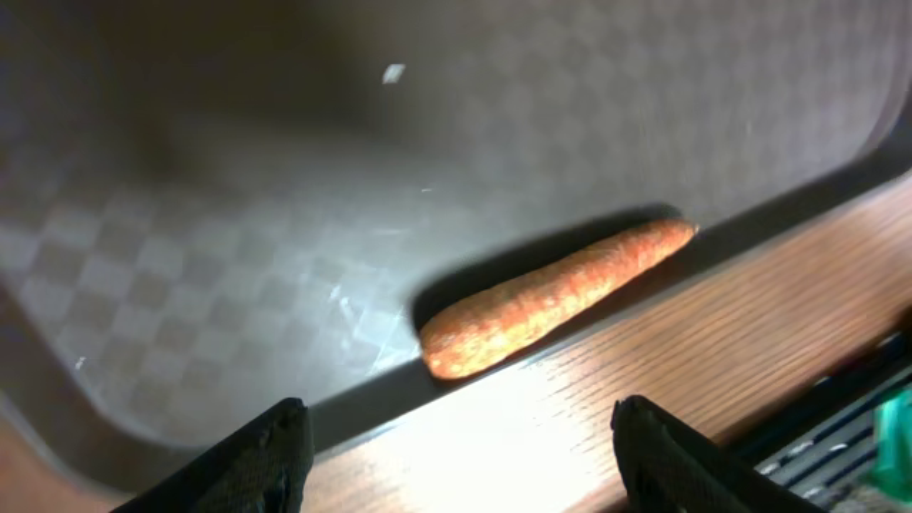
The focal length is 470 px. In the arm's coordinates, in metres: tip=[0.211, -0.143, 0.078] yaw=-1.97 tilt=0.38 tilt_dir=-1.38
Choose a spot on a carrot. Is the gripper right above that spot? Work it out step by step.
Carrot: pixel (486, 327)
Spot straight below the gripper: (384, 292)
Error right in the image ≈ 0.033 m
Error up in the image ≈ -0.008 m
Image right, in the arm's axes = (cos(yaw), sin(yaw)) = (cos(-1.97), sin(-1.97)) = (-0.389, -0.921)
Image up, in the arm's axes = (-sin(yaw), cos(yaw)) = (0.921, -0.389)
Move = error right × image right + error up × image up = 0.033 × (-0.389, -0.921) + (-0.008) × (0.921, -0.389) = (-0.020, -0.027) m
Target = tip + move = (0.211, -0.143) + (-0.020, -0.027) = (0.191, -0.170) m
Distance to move = √((-0.020)² + (-0.027)²) = 0.034 m
Lined up (within 0.02 m)? 0.034 ≥ 0.02, so no
